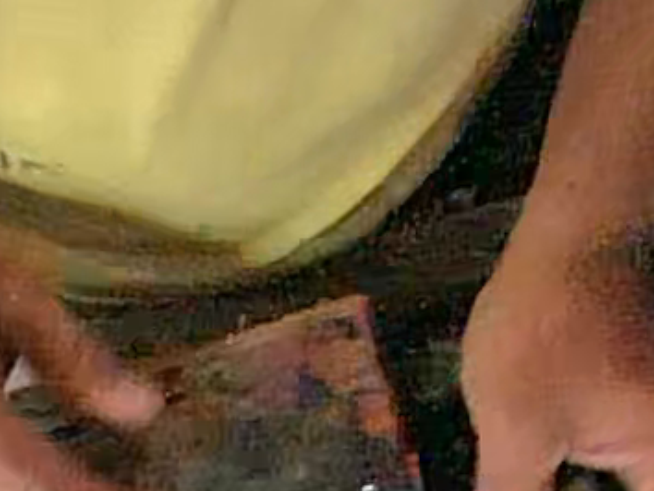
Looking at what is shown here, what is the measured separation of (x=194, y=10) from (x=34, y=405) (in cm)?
13.6

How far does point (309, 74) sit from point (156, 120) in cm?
5.6

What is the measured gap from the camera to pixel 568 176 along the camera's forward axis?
43.7 cm

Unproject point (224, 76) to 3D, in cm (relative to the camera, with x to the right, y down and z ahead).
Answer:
(-3.5, -5.7, 38.5)

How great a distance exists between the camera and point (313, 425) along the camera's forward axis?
0.426 metres

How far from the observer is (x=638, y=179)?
43.0 cm

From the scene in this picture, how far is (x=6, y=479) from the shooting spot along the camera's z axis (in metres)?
0.350

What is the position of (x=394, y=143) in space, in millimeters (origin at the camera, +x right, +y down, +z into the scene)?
(26, -39, 435)

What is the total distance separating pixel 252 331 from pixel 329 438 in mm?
51

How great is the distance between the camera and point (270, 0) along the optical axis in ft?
1.187

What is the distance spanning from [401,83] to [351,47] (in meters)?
0.031

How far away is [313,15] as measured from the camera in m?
0.372

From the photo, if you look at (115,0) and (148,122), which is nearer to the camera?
(115,0)

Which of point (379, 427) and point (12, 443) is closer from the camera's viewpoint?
point (12, 443)

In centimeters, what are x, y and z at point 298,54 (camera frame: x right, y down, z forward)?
(-1.0, -6.5, 38.5)

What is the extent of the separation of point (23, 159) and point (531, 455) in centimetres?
20.8

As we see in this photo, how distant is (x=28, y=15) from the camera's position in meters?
0.357

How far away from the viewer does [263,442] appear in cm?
42.5

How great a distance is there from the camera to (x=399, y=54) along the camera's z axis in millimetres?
398

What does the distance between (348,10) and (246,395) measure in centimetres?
14.5

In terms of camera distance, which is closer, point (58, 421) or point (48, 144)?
point (58, 421)
